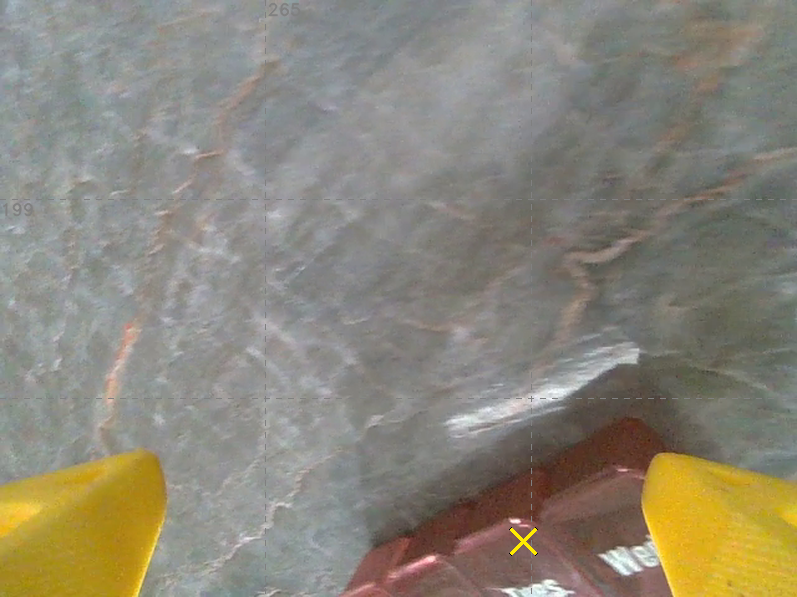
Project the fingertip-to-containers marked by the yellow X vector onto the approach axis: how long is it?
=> 0.010 meters.
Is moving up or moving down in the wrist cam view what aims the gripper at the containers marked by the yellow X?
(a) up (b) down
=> b
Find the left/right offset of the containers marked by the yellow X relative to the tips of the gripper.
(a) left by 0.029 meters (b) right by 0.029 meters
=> b
